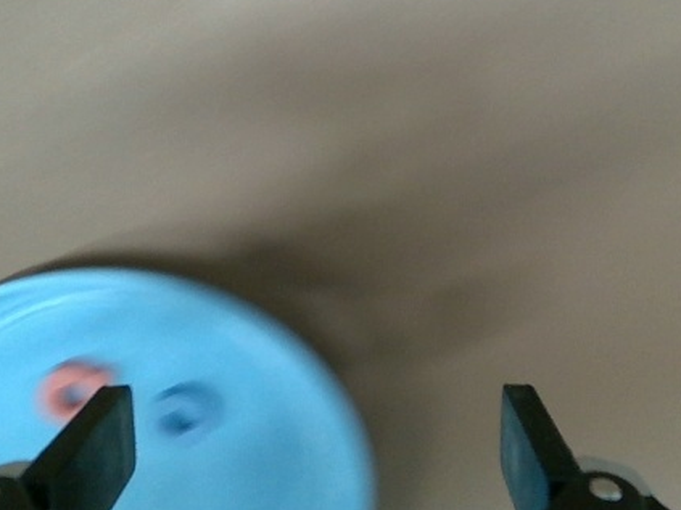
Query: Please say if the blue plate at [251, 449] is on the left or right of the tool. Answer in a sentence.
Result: Aligning the TCP with the blue plate requires a shift to the left.
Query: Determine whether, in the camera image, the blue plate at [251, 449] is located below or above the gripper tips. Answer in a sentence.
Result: In the camera image, the blue plate at [251, 449] is below the gripper tips.
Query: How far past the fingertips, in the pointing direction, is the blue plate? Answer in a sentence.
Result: The approach-axis offset between the TCP and the blue plate is 85 mm.
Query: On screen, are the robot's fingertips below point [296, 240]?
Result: Yes.
